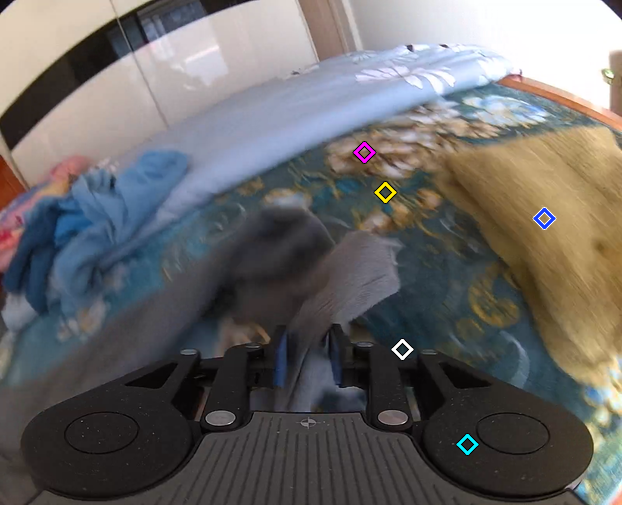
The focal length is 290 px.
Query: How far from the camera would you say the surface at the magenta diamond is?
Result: about 16.5 in
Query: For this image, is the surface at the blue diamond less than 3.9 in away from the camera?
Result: no
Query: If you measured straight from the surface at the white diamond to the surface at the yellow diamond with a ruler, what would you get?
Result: about 8.0 in
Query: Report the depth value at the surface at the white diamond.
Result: about 7.7 in
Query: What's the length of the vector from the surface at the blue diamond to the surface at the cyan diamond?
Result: about 6.1 in
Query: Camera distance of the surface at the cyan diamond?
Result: about 1.7 in
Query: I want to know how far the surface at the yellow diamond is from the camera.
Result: about 13.0 in
